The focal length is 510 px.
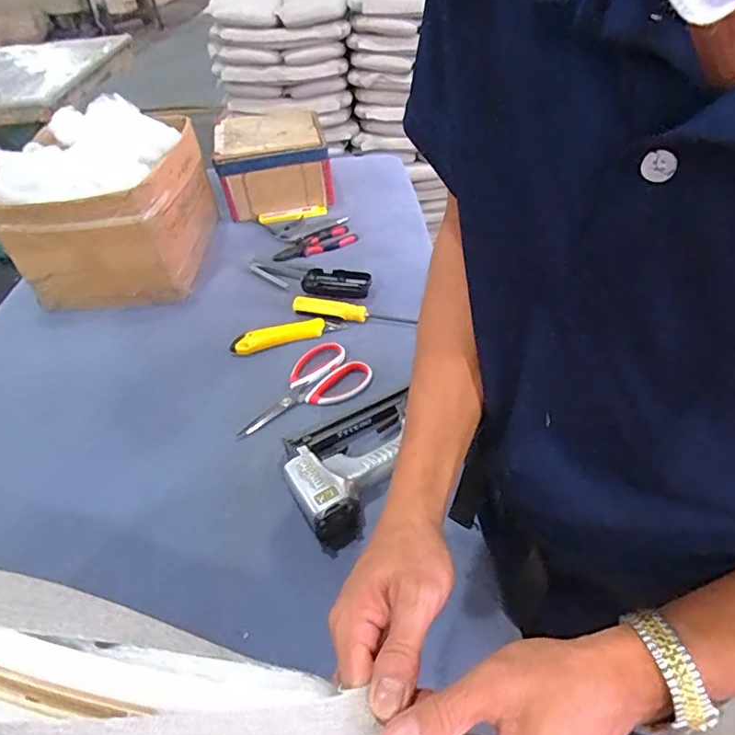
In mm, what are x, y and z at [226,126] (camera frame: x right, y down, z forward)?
(-286, -490, 1047)

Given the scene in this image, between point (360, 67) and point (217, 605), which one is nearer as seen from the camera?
point (217, 605)

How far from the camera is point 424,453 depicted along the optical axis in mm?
350

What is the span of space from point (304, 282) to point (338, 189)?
329 millimetres

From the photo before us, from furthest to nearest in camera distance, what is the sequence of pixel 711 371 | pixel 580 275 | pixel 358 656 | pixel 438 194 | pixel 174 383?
pixel 438 194 > pixel 174 383 > pixel 358 656 > pixel 580 275 > pixel 711 371

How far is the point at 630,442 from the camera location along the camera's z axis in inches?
10.57

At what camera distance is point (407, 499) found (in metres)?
0.338

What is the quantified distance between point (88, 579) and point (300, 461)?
239 mm

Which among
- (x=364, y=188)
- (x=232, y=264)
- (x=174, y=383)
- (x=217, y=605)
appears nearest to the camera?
(x=217, y=605)

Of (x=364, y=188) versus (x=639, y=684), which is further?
(x=364, y=188)

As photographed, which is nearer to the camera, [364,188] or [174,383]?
[174,383]

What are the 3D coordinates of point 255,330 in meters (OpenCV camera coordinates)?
(-0.165, -0.055, 0.765)

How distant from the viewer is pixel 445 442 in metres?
0.354

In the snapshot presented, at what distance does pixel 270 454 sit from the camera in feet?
2.042

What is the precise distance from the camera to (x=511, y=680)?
255mm

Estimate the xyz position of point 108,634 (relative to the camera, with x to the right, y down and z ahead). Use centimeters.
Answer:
(-14.4, 14.9, 29.4)

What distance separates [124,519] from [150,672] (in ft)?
1.149

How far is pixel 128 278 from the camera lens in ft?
2.736

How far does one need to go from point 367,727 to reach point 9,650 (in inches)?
7.43

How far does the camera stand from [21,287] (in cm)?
91.3

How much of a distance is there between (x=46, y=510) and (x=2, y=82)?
6.643 ft

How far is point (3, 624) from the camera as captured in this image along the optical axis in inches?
11.08

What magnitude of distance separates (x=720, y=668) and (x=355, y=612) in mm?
184
